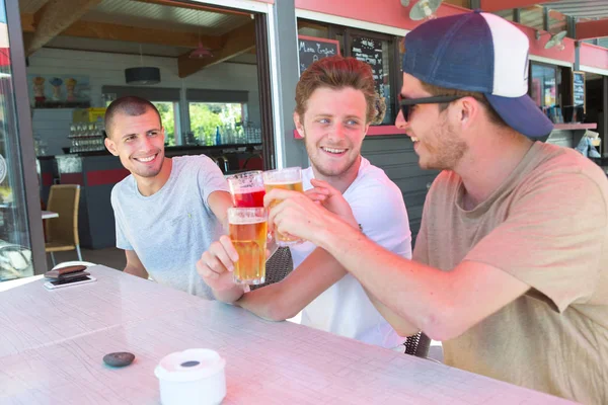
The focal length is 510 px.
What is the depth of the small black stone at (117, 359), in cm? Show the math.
Edge pixels: (102, 359), (135, 359)
Physical size ≈ 7.4 cm
Size in pixels = 135 − 102 = 33 px
Distance = focal length × physical size / size in pixels = 510 × 7.4 / 33 = 114.4 cm
